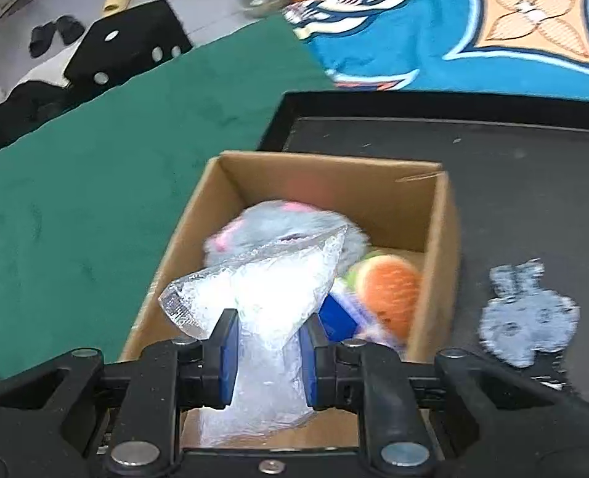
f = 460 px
So how far away from us is the spot at (554, 35) in this picture? [inches] Roughly is fine. Return JSON.
Answer: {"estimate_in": 15}
Determine the distance from the spot at (341, 379) to the spot at (100, 78). [inches] Roughly is fine. Return JSON.
Answer: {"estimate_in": 47}
Could you estimate how far the spot at (341, 379) is from the camera? [inches] Roughly is fine. Return JSON.
Answer: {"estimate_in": 4}
Find the depth of the spot at (4, 40). [inches] Roughly is fine. Return JSON.
Answer: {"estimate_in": 79}
Estimate the distance between the camera and the spot at (100, 78). [inches] Roughly is fine. Return JSON.
Answer: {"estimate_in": 42}
In terms of distance to the camera, which is greater: the spot at (471, 27) or the spot at (265, 336)? Return JSON.
Answer: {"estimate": "spot at (471, 27)"}
Looking at this photo, what's the depth of the spot at (185, 377)? [inches] Roughly is fine. Return JSON.
Answer: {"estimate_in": 4}
Tell me how far it is between the spot at (554, 35) and the spot at (471, 27). [inches] Roughly is fine. Return JSON.
Answer: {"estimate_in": 4}
